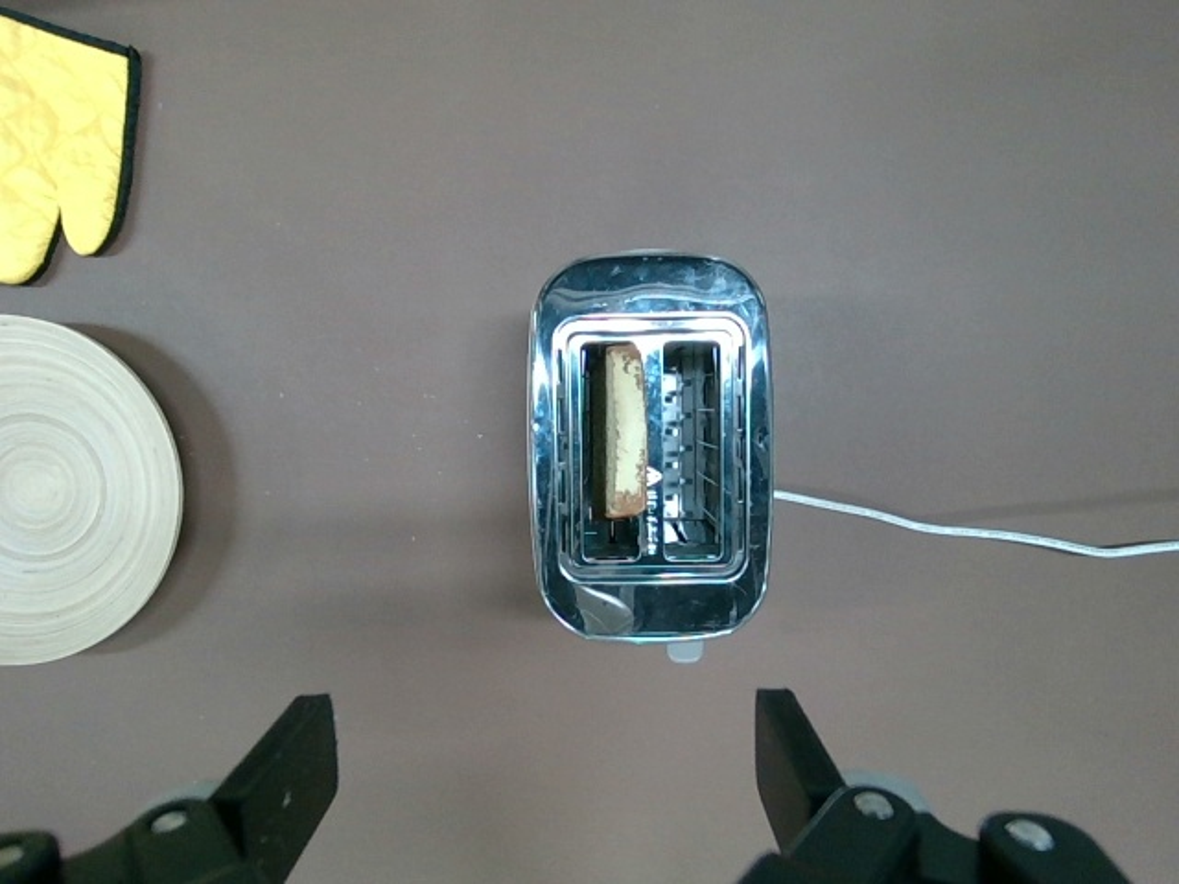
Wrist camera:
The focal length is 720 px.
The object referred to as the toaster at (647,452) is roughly 24cm long.
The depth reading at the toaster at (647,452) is 43cm.
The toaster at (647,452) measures 15cm across.
